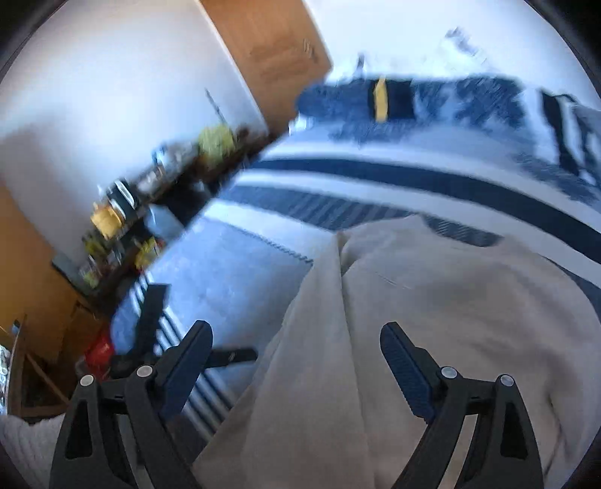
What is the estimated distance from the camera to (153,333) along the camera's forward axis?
6.47 inches

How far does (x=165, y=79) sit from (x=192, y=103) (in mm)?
381

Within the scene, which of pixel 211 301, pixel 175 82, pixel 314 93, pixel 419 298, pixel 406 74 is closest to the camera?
pixel 419 298

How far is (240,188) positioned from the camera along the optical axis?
0.641 m

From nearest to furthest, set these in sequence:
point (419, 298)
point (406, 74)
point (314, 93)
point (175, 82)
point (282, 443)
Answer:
1. point (282, 443)
2. point (419, 298)
3. point (406, 74)
4. point (314, 93)
5. point (175, 82)

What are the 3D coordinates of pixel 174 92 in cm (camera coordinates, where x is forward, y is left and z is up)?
(142.6, 106.7, 145.1)

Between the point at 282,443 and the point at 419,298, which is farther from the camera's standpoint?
the point at 419,298

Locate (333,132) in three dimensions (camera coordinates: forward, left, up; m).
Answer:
(0.706, -0.128, 0.431)

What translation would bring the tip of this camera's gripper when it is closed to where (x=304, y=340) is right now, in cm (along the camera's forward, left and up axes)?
(12.4, -0.9, -5.9)

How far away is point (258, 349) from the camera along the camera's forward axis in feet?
0.938

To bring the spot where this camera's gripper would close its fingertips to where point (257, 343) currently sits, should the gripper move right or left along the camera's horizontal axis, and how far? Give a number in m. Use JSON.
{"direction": "left", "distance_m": 0.053}

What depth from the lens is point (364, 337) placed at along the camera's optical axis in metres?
0.232

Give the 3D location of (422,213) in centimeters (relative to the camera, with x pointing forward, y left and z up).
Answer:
(34.3, -21.3, 7.5)

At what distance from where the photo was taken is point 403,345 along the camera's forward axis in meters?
0.089

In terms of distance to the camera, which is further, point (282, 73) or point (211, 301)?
point (282, 73)

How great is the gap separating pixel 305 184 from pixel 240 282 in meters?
0.280

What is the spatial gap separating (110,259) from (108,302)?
267 mm

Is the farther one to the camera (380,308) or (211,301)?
(211,301)

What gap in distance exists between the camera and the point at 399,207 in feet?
1.217

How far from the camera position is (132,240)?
3.723ft

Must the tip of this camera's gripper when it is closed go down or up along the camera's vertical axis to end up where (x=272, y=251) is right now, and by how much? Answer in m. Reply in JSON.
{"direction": "up", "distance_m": 0.048}

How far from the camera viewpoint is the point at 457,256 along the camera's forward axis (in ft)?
0.814

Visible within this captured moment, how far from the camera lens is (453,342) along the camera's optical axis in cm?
18.8

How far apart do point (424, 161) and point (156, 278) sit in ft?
2.291

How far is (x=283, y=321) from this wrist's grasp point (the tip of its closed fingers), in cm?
17.3

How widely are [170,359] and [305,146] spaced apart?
29.30 inches

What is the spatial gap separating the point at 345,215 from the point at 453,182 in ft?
0.783
